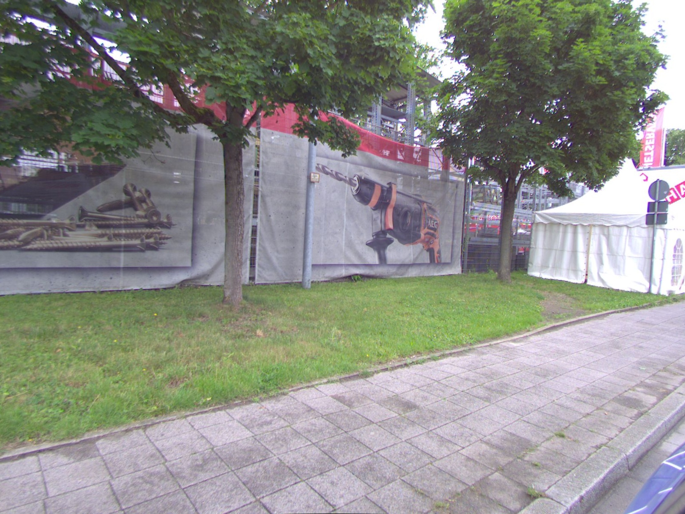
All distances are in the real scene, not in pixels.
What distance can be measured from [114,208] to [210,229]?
6.01 feet

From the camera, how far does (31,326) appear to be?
4.54 metres

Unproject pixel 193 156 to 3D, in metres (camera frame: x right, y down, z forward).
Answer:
(-2.92, -1.88, 8.26)

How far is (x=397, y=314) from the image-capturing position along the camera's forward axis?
7185 mm

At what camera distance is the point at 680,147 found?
73.7 m

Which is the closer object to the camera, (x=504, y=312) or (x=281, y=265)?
(x=504, y=312)

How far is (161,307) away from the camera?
6.28 meters

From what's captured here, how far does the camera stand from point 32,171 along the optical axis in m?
6.60

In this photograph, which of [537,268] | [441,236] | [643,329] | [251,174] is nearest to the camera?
[643,329]

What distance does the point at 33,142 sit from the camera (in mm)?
4347

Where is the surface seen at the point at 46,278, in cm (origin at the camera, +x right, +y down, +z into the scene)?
(-485, 34, 686)

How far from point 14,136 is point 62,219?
2914 millimetres

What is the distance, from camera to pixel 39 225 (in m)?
6.74

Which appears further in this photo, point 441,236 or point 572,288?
point 441,236

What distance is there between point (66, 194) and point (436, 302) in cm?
687

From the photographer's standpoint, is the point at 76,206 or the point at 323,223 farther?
the point at 323,223

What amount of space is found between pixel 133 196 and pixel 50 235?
57.0 inches

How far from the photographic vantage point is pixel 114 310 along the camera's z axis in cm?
583

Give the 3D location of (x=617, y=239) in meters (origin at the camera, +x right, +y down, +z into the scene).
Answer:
(8.65, -0.53, 13.55)

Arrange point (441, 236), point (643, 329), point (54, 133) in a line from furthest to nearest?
point (441, 236) → point (643, 329) → point (54, 133)

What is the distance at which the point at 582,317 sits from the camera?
791cm

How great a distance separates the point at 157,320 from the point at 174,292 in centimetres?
228

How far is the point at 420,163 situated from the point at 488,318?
21.8ft
